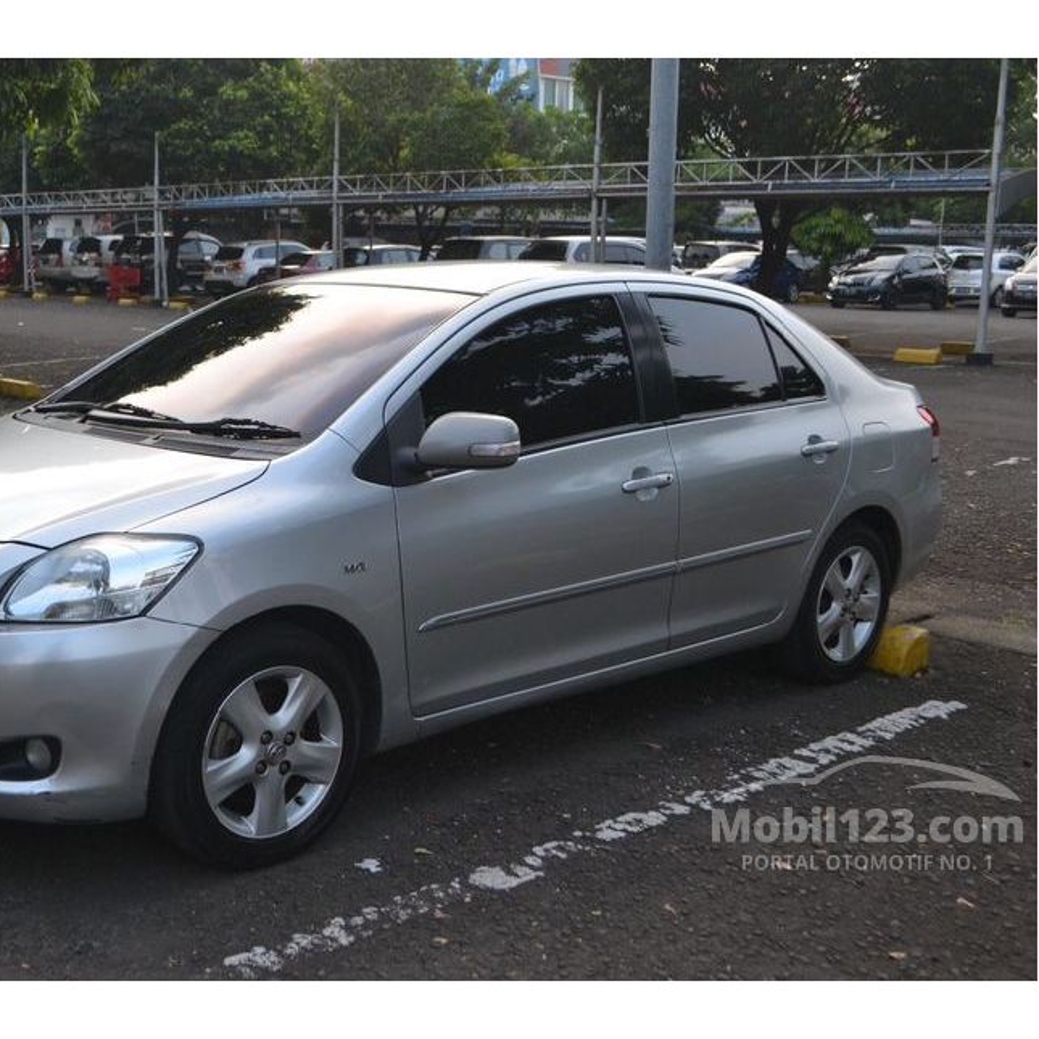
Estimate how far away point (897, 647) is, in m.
5.703
